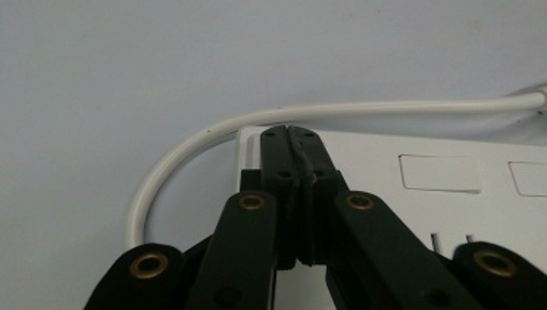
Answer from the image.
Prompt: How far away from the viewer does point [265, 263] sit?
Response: 0.056 metres

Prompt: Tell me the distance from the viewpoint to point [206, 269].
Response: 0.055 metres

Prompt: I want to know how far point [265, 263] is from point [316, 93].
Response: 0.122 metres

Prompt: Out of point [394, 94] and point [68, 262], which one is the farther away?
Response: point [394, 94]

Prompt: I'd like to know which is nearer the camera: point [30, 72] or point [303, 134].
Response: point [303, 134]

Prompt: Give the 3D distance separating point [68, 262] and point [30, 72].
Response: 0.100 metres

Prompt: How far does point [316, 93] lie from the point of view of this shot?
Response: 0.165 metres

